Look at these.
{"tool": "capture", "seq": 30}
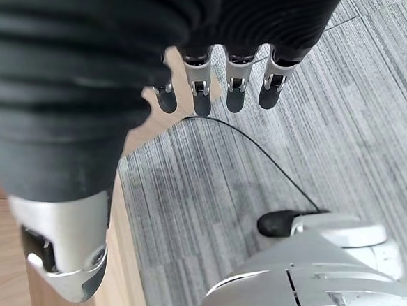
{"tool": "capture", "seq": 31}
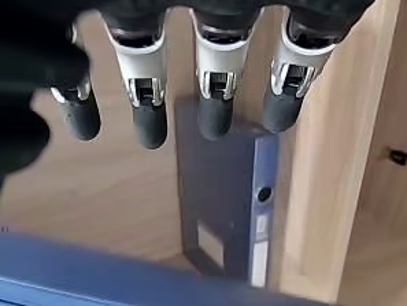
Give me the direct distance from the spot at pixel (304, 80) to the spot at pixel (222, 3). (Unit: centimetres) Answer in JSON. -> {"estimate_cm": 8.4}
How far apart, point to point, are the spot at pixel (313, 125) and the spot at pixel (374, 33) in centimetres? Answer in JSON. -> {"estimate_cm": 11.0}
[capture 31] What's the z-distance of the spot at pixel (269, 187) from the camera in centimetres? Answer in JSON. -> {"estimate_cm": 57.8}
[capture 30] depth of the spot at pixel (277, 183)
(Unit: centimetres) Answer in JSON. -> {"estimate_cm": 60.6}
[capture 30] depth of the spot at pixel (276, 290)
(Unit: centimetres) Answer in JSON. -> {"estimate_cm": 17.0}
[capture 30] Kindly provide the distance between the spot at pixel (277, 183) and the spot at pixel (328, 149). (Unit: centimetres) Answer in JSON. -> {"estimate_cm": 15.3}
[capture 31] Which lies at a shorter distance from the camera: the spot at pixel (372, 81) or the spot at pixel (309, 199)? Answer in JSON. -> {"estimate": "spot at pixel (372, 81)"}
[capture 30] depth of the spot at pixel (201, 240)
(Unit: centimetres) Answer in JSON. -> {"estimate_cm": 63.5}
